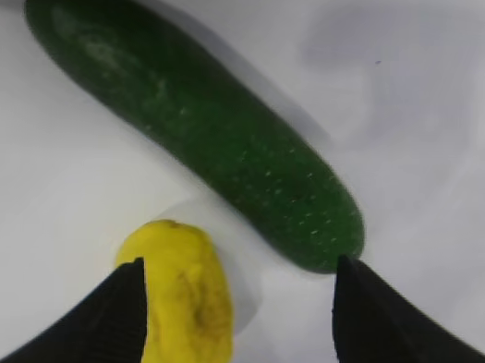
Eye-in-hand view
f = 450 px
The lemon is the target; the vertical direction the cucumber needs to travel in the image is down.
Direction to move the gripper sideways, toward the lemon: left.
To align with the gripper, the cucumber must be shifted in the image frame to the right.
